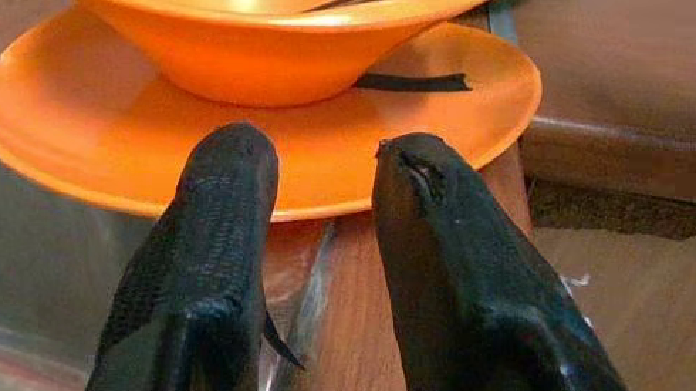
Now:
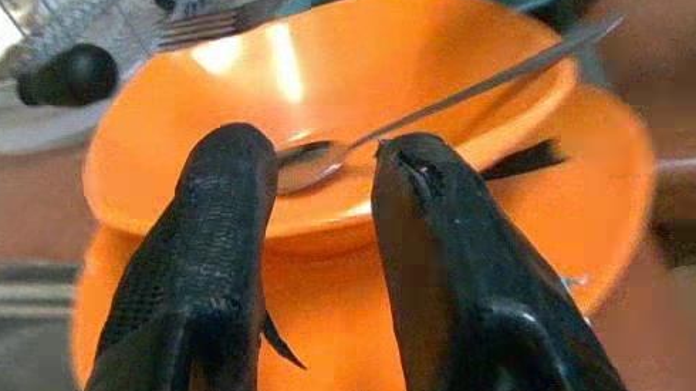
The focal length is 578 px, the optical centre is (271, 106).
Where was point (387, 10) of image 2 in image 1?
out of view
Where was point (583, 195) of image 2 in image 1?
[476, 111]
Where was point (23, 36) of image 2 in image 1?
out of view
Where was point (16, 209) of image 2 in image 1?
out of view
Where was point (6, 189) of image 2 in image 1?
out of view
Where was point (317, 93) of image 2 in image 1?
out of view
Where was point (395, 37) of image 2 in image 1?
out of view
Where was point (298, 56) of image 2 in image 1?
out of view
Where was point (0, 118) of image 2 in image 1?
out of view
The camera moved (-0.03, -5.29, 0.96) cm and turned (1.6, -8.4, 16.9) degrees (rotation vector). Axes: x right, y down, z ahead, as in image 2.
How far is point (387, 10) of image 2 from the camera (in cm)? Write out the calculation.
In image 1: out of view, so can't triangulate
Estimated depth: about 29.8 cm
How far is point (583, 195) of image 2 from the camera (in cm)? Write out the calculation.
In image 1: (476, 111)
Lens distortion: small
Without the rotation = (476, 111) rotated by (-1.6, 8.4, -16.9) degrees = (570, 51)
Shift in y = 51 - 195 = -144 px
Pixels from centre = 51 - 106 = -55 px
Depth = (focal length * move down - pixels from centre * move ahead) / shift = (578 * (-5.29) - (-55) * 0.96) / (-144) = (-3057.62 - (-52.8)) / (-144) = -3004.82 / (-144) = 20.9 cm
